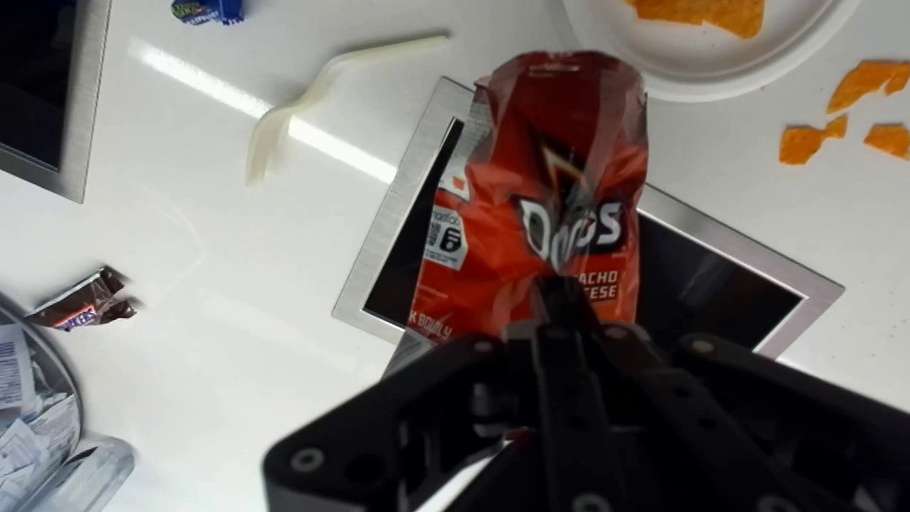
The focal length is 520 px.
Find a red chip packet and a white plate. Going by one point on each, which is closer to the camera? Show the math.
Red chip packet: pixel (538, 193), depth ≈ 15.5 cm
White plate: pixel (699, 65), depth ≈ 27.6 cm
Depths: 15.5 < 27.6
Answer: red chip packet
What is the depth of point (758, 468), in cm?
7.5
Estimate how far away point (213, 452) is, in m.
0.46
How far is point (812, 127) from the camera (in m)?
0.29
